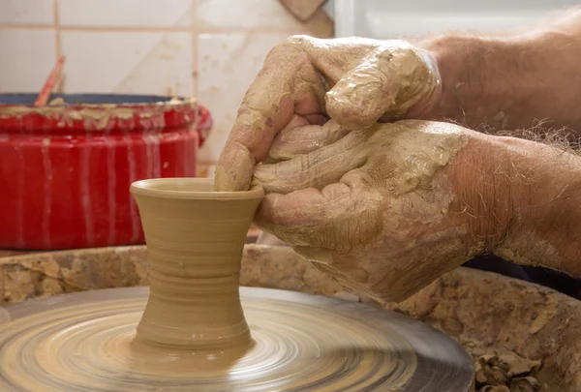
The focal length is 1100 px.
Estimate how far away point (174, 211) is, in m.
0.639
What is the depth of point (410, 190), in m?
0.634
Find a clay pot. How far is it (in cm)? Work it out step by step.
Position in the image: (195, 261)
Endpoints: (191, 178), (197, 348)
Size in the image = √((197 − 191)² + (348 − 178)²) = 170 px
Real size ≈ 10.1 cm
Distance = focal length × real size / size in the image = 1100 × 10.1 / 170 = 65.4 cm
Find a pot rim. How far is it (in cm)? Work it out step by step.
Position in the image: (186, 193)
Endpoints: (131, 186), (263, 194)
Size in the image = √((263 − 131)² + (194 − 186)²) = 132 px
Real size ≈ 8.1 cm
Distance = focal length × real size / size in the image = 1100 × 8.1 / 132 = 67.5 cm
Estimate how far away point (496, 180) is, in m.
0.661
